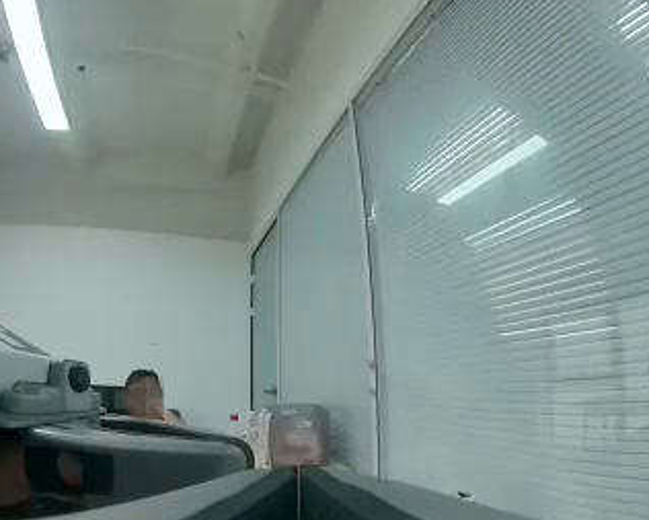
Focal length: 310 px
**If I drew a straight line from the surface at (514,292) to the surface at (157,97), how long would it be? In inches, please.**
118.4 inches.

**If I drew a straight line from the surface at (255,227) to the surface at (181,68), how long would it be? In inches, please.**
59.8 inches.

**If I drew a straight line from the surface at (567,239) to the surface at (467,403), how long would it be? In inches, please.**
17.9 inches.

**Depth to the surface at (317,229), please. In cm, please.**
166.5 centimeters.

